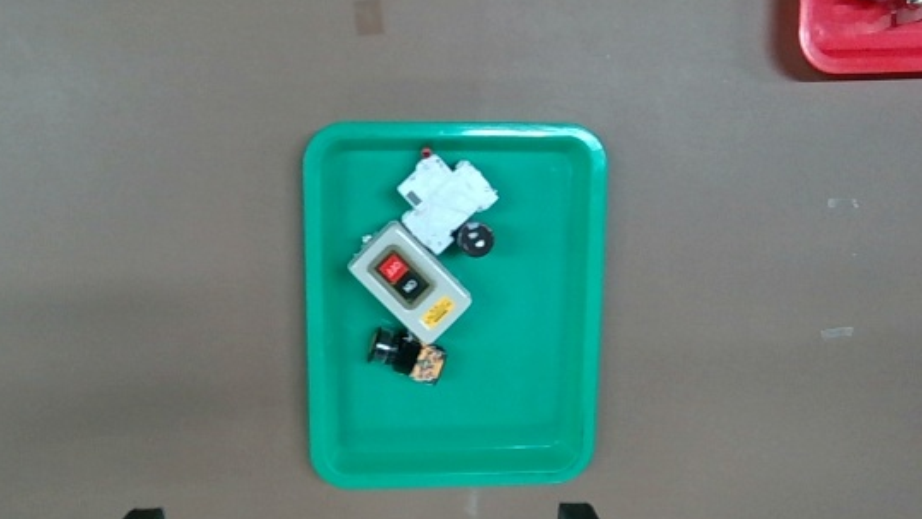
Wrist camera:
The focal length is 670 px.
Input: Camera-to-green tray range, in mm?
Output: About 633 mm.
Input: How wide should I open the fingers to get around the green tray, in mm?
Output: About 260 mm.
